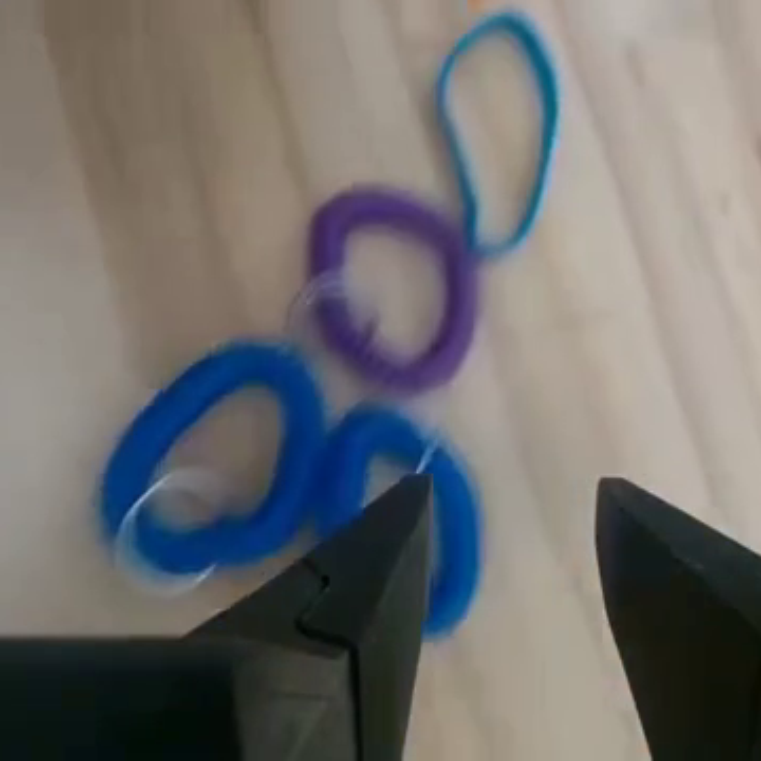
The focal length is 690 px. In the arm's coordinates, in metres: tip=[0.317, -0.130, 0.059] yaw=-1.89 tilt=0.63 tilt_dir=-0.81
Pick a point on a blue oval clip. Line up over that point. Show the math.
Blue oval clip: at (489, 250)
Spot straight below the gripper: (410, 506)
Gap right in the image ≈ 0.021 m
Gap up in the image ≈ 0.072 m
Image right, in the arm's axes = (cos(yaw), sin(yaw)) = (cos(-1.89), sin(-1.89)) = (-0.314, -0.949)
Image up, in the arm's axes = (-sin(yaw), cos(yaw)) = (0.949, -0.314)
Move = gap right · image right + gap up · image up = 0.021 · (-0.314, -0.949) + 0.072 · (0.949, -0.314) = (0.062, -0.043) m
Target = tip + move = (0.317, -0.130) + (0.062, -0.043) = (0.379, -0.173) m
Distance to move = √(0.062² + (-0.043)²) = 0.075 m
Lined up before the move (within 0.02 m)? 0.075 ≥ 0.02, so no
